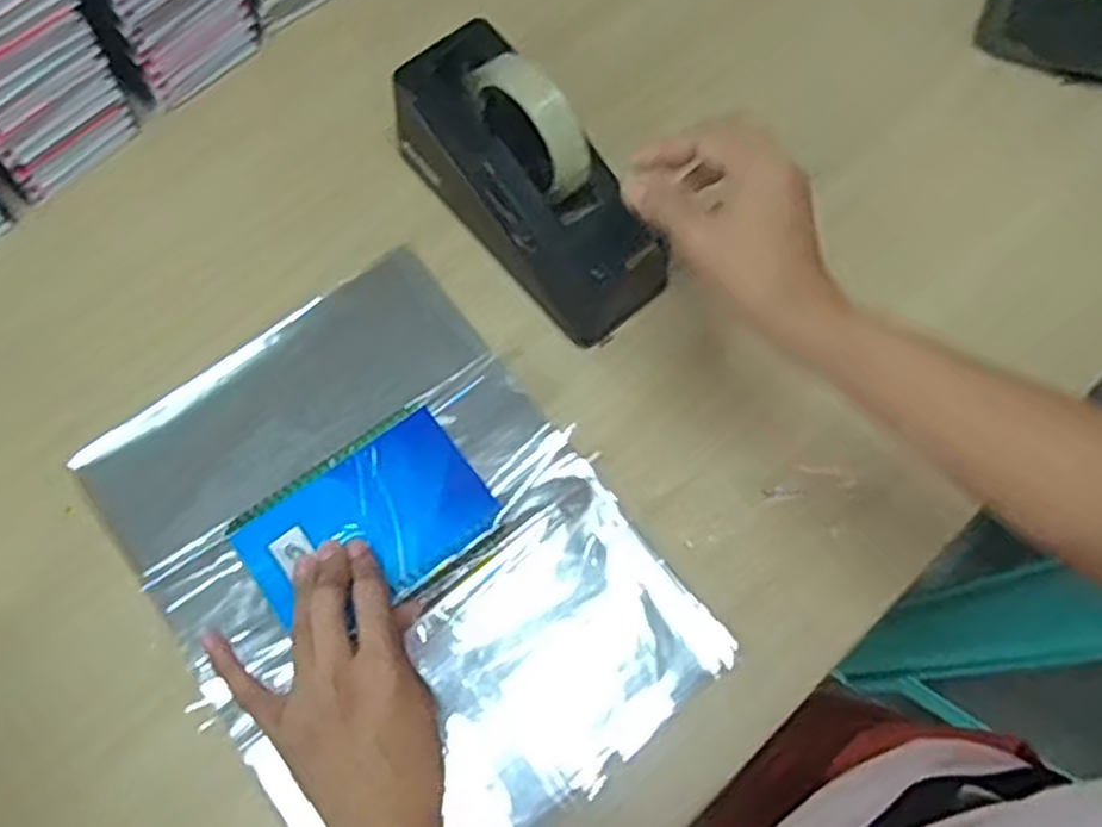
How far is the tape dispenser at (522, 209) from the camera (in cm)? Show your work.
Opposite edges: (414, 55), (632, 315)
Real size: about 21.4 cm
Size in pixels = sqrt((632 - 414)^2 + (315 - 55)^2) = 339 px
Focal length: about 910 px
Depth = focal length * real size / size in pixels = 910 * 21.4 / 339 = 57.4 cm
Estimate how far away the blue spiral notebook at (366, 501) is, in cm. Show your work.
Opposite edges: (263, 595), (467, 460)
Real size: about 13.5 cm
Size in pixels = sqrt((467 - 263)^2 + (595 - 460)^2) = 245 px
Depth = focal length * real size / size in pixels = 910 * 13.5 / 245 = 50.1 cm
